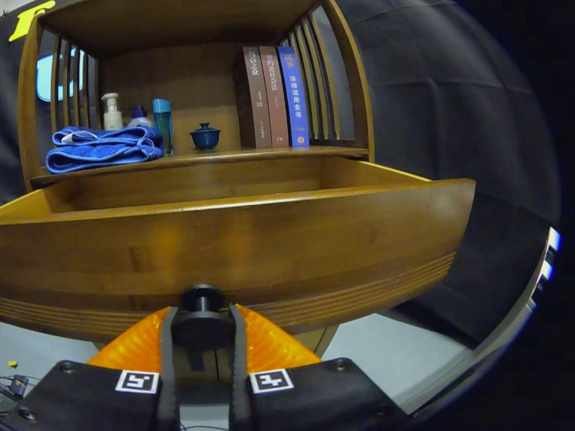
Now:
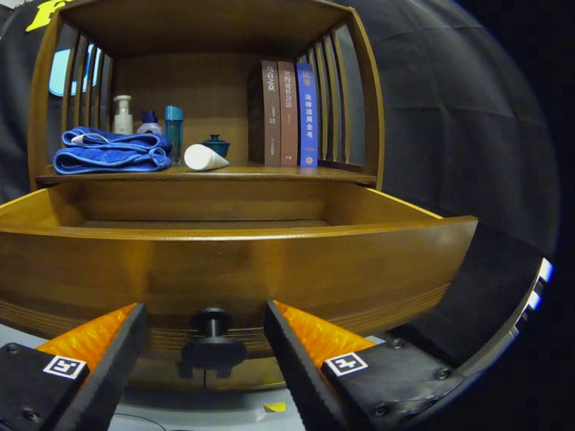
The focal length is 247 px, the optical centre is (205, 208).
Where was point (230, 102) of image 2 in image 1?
[217, 91]
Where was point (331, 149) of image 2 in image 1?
[322, 128]
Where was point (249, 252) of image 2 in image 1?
[232, 220]
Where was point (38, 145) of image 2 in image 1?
[29, 149]
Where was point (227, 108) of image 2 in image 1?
[214, 98]
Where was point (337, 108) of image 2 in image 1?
[322, 87]
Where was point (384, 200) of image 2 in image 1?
[378, 171]
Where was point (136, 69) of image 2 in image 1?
[121, 68]
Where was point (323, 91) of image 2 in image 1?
[307, 72]
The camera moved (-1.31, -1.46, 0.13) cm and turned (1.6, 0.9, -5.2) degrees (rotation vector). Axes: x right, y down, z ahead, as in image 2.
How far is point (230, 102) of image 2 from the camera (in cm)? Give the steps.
In image 1: (217, 91)
Lens distortion: too large to triangulate
Estimated depth ≈ 61.4 cm
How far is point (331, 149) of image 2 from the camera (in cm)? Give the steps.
In image 1: (322, 128)
Lens distortion: too large to triangulate
Estimated depth ≈ 46.1 cm
